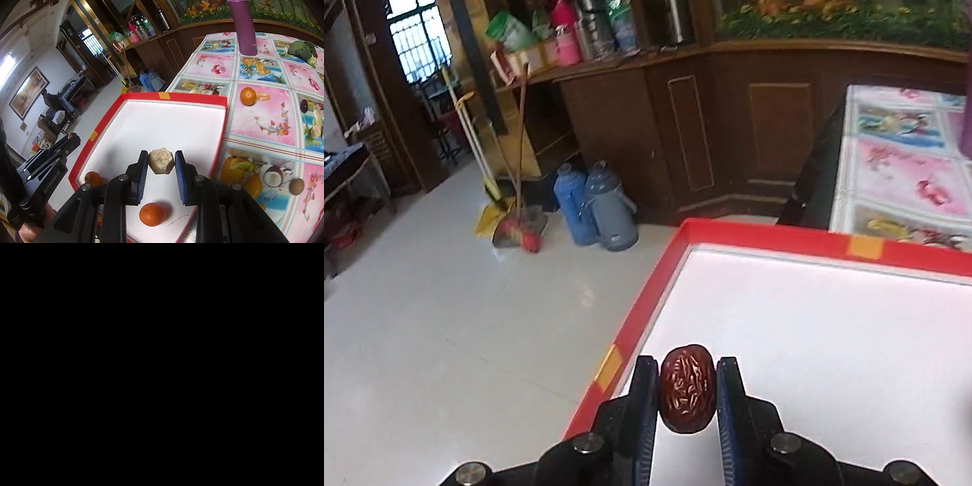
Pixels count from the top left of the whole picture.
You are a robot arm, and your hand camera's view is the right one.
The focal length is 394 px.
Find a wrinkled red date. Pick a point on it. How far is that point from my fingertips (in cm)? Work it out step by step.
Where the fingertips would meet: at (685, 368), depth ≈ 13.1 cm
Wrinkled red date: at (688, 387), depth ≈ 10.9 cm
Forward = object depth - fingertip depth = 10.9 - 13.1 = -2.2 cm
Right of the fingertips ≈ 0.1 cm
Down from the fingertips ≈ 0.0 cm
Total distance = √(forward² + right² + down²) = √((-2.2)² + 0.1² + 0.0²) = 2.2 cm
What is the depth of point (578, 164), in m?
1.818
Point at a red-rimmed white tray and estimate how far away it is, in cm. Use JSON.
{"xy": [844, 253], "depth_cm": 26.2}
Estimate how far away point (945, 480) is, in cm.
14.5
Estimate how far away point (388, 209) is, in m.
2.800
